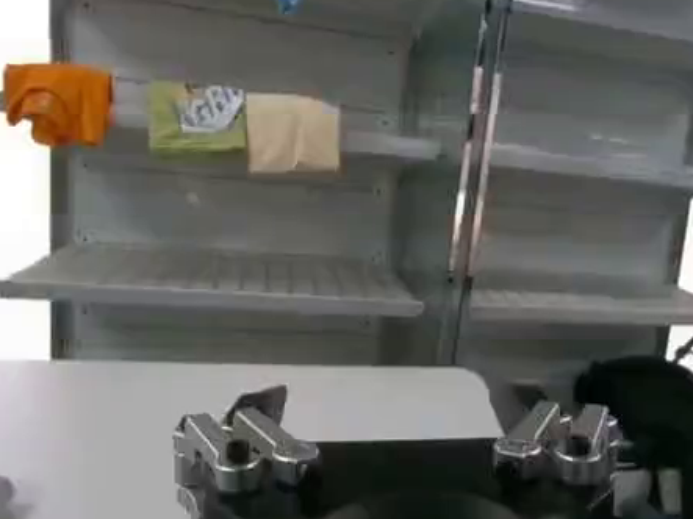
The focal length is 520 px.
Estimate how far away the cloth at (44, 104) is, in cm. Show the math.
Real size ≈ 18.4 cm
Endpoints: (7, 104), (110, 104)
Size in pixels = 110 − 7 = 103 px
Distance from the camera = focal length × real size ÷ size in pixels = 520 × 18.4 ÷ 103 = 92.9 cm
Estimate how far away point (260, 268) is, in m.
1.35
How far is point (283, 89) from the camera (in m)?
1.43
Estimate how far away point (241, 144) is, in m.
1.04
